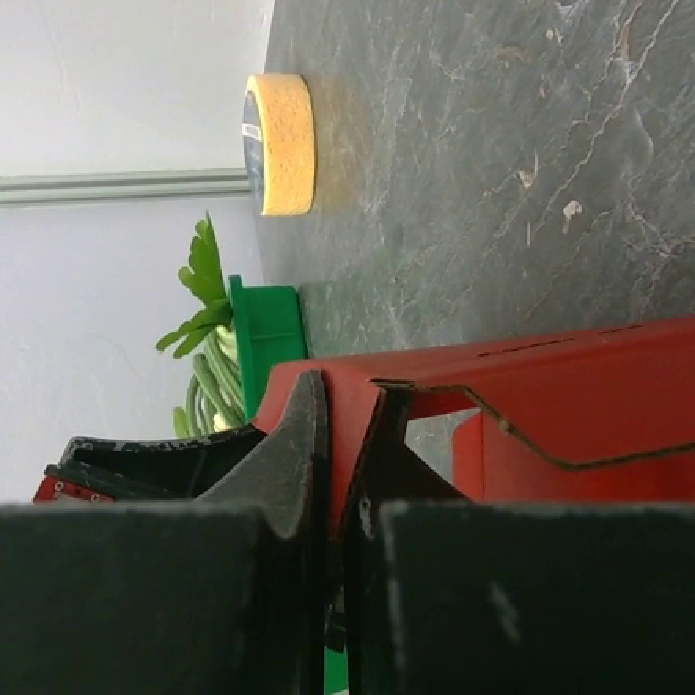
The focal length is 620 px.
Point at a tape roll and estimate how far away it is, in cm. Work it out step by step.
Pixel: (277, 125)
Endpoints: (279, 74), (279, 214)
Size in pixels = 214 - 74 = 140 px
Physical size ≈ 10.3 cm
Distance from the camera = focal length × physical size / size in pixels = 620 × 10.3 / 140 = 45.6 cm
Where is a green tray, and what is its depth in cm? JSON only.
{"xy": [268, 310], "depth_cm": 55.2}
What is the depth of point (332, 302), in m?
0.45
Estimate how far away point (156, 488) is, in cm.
18.1
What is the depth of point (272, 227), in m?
0.67
